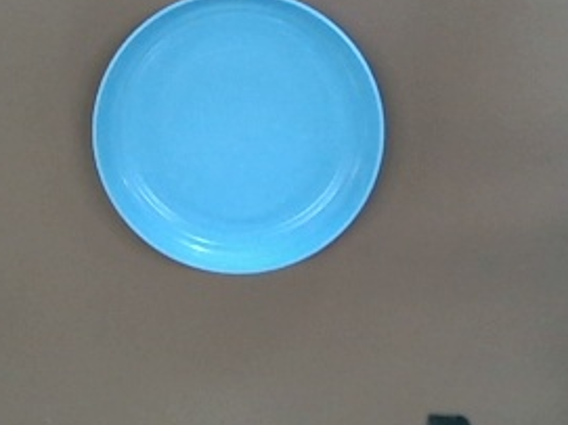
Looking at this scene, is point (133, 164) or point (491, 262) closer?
point (133, 164)

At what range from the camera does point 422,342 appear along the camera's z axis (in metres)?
0.635

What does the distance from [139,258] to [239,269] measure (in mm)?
77

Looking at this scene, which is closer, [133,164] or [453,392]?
[133,164]

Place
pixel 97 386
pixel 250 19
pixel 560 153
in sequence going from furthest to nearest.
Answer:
pixel 97 386
pixel 560 153
pixel 250 19

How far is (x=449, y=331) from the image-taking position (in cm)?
63.4

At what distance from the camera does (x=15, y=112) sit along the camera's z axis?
567mm

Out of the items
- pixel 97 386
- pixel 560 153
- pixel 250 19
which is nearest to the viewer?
pixel 250 19

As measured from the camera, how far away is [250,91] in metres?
0.565

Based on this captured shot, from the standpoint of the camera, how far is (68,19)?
1.803ft

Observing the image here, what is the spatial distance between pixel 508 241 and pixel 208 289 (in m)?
0.226

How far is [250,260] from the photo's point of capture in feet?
1.948

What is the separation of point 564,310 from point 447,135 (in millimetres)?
167

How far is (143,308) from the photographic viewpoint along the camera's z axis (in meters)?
0.617

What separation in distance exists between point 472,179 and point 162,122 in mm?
229

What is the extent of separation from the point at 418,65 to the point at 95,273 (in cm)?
28.1

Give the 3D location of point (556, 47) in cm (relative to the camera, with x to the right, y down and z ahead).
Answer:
(19.2, -11.7, 57.2)

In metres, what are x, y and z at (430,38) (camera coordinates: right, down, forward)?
(0.103, -0.123, 0.566)

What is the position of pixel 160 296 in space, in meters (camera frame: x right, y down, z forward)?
(-0.093, 0.062, 0.614)

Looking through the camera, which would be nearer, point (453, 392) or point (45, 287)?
point (45, 287)

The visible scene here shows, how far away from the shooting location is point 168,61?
1.813 feet

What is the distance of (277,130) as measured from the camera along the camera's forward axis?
57.4 cm

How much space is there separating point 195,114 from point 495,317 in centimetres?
27.5
